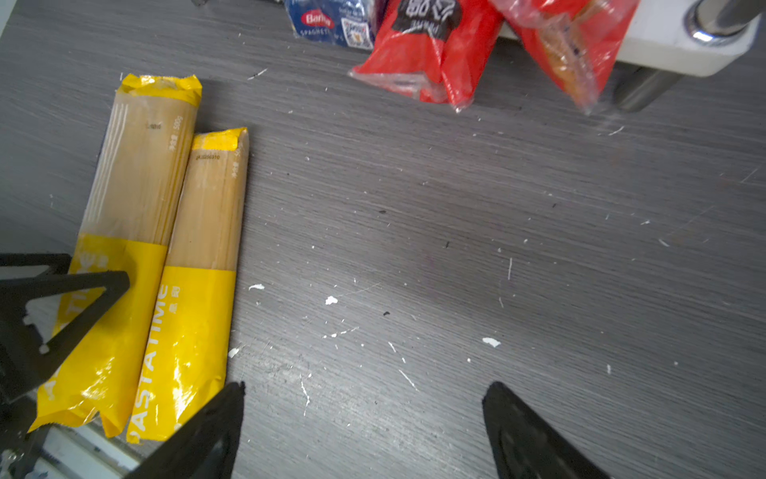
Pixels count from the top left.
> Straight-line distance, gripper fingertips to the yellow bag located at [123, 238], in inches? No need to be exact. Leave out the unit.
10
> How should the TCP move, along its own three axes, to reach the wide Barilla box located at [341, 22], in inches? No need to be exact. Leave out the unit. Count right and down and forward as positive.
(-1, -5, 6)
